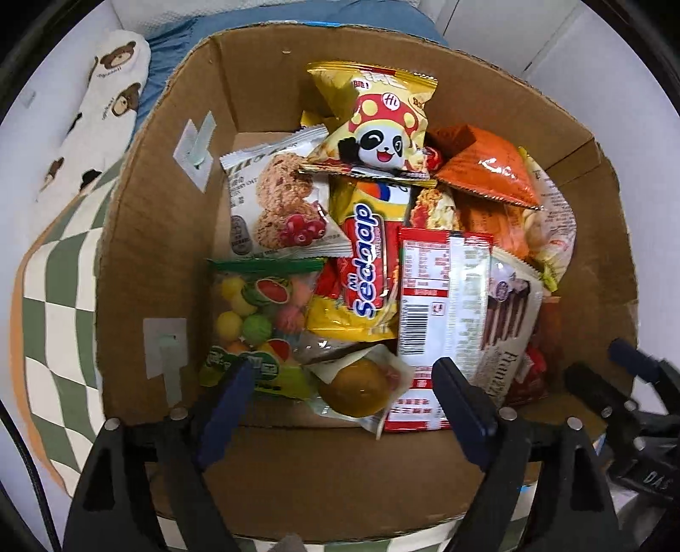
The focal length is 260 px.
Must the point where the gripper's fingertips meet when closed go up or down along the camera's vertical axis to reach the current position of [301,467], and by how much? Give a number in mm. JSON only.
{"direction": "down", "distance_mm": 67}

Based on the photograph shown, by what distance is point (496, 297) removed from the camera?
0.532ft

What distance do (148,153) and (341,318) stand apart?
0.142 meters

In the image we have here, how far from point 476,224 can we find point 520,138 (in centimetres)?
10.6

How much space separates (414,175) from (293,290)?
104 millimetres

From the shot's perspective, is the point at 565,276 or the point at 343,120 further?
the point at 565,276

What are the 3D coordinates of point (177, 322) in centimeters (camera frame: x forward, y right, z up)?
(12.7, -9.5, -2.0)

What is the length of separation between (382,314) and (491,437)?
0.101 metres

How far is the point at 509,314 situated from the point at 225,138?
10.01 inches

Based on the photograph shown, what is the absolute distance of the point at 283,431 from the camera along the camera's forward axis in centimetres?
16.0

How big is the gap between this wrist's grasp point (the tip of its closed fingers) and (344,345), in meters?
0.036

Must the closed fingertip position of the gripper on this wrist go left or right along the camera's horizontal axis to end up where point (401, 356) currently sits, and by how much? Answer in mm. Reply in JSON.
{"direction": "right", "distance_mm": 36}

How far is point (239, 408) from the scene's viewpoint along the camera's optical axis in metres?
0.088

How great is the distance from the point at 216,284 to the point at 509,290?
0.656ft

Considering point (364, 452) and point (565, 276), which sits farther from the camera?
point (565, 276)

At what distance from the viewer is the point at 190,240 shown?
13.9cm

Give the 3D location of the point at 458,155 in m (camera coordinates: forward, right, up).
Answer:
(0.155, 0.081, 0.093)

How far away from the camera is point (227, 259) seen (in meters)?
0.169

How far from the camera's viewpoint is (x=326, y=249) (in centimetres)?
15.7

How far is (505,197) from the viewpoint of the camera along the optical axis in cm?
15.2

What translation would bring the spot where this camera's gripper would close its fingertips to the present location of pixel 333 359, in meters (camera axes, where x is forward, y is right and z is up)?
(0.034, -0.006, -0.012)

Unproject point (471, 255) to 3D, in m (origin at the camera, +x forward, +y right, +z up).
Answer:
(0.148, 0.080, 0.019)

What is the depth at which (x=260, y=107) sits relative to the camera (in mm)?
161

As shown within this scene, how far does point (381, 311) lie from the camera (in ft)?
0.510

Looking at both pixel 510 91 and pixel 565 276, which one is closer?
pixel 510 91
